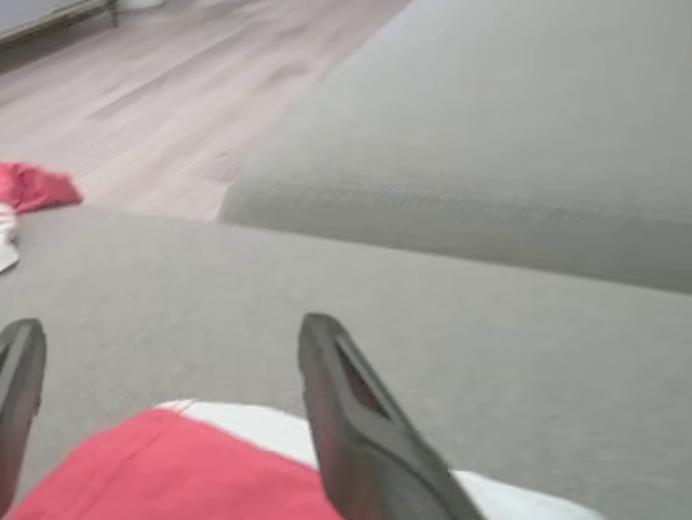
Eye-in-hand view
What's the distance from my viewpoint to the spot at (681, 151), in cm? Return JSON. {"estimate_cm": 55.2}
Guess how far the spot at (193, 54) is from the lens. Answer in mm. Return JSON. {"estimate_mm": 2406}
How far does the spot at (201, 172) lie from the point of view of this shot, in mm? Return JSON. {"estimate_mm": 1449}
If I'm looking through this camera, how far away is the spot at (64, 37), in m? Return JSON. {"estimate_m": 2.953}
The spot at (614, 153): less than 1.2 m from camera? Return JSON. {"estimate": true}
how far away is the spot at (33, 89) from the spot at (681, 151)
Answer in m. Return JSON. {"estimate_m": 2.195}
